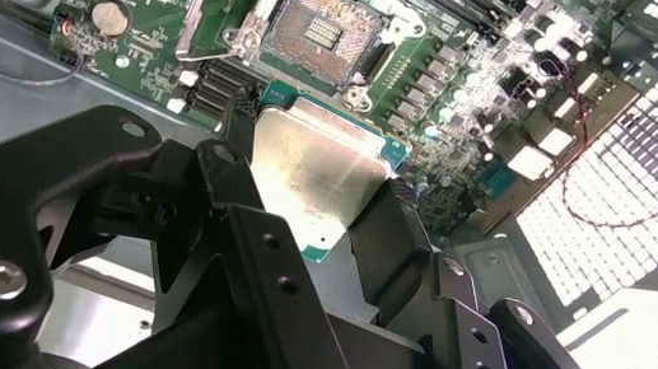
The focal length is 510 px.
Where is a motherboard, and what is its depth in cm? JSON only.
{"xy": [442, 17], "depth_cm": 28.7}
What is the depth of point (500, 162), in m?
0.341
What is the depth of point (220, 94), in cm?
31.7
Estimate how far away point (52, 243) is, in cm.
9.0
